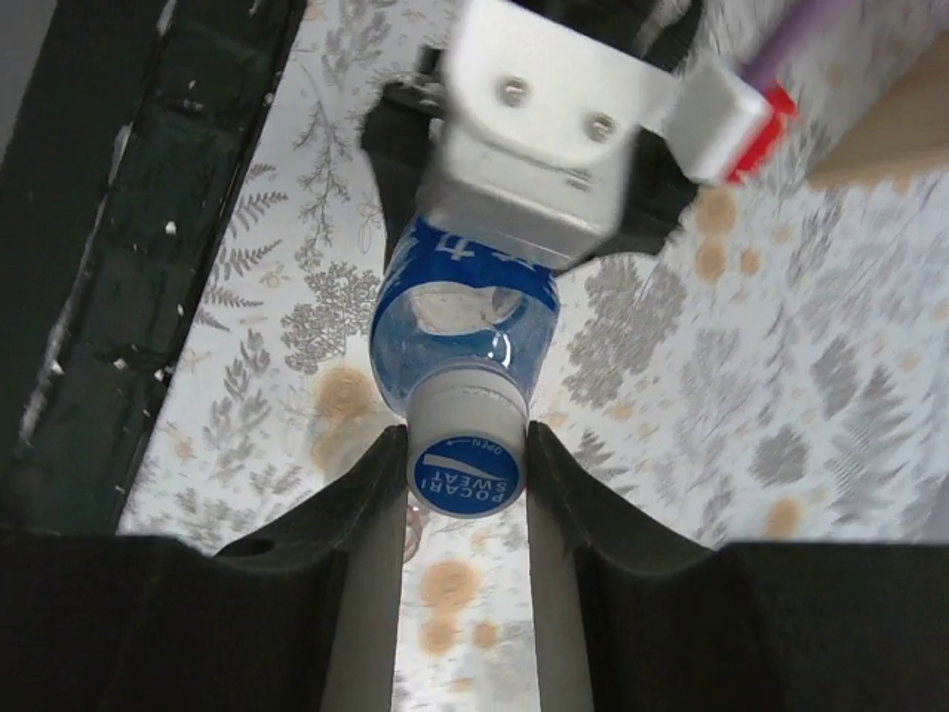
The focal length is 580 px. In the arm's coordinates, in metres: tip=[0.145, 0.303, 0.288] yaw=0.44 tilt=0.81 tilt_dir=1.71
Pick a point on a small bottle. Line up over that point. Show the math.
Small bottle: pixel (466, 312)
Spot straight below the gripper: (360, 349)
Gap right in the image ~ 0.004 m
Gap up in the image ~ 0.031 m
Image right, in the arm's axes = (cos(yaw), sin(yaw)) = (cos(0.44), sin(0.44)) = (0.905, 0.426)
Image up, in the arm's axes = (-sin(yaw), cos(yaw)) = (-0.426, 0.905)
Move = gap right * image right + gap up * image up = 0.004 * (0.905, 0.426) + 0.031 * (-0.426, 0.905) = (-0.010, 0.030) m
Target = tip + move = (0.145, 0.303) + (-0.010, 0.030) = (0.135, 0.333) m
Length of the move = sqrt((-0.010)**2 + 0.030**2) = 0.032 m
Lined up before moving (within 0.02 m)? 0.032 >= 0.02, so no
